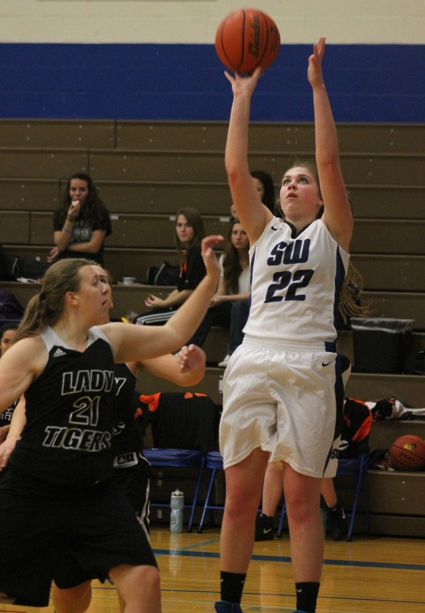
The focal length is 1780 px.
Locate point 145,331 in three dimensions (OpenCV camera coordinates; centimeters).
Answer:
(-24, 9, 645)

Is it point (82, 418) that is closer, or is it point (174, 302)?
point (82, 418)

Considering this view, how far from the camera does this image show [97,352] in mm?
6156

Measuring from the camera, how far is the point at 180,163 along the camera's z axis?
1931cm

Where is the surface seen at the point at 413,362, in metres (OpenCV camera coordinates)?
(1.71, 0.48, 15.07)

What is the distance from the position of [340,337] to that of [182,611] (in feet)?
25.0

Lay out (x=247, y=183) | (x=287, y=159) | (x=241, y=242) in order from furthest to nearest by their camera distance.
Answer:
(x=287, y=159) → (x=241, y=242) → (x=247, y=183)

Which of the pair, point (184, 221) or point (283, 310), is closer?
point (283, 310)

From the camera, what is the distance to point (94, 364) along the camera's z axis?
607cm

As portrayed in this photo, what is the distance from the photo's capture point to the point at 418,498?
519 inches

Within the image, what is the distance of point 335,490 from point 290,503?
6960mm

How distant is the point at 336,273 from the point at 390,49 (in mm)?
12911

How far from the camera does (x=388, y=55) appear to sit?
64.4 feet

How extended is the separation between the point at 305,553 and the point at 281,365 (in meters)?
0.71

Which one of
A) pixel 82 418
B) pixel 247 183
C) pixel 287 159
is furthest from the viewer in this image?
pixel 287 159

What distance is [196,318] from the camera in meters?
6.34

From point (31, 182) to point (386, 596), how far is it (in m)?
10.8

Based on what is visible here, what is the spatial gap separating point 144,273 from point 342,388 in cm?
1137

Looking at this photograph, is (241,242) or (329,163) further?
(241,242)

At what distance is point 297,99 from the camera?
65.9ft

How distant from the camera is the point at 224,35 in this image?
8383 millimetres

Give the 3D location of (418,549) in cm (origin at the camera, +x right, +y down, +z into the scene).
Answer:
(144, 169, 1241)

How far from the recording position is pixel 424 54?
1955cm
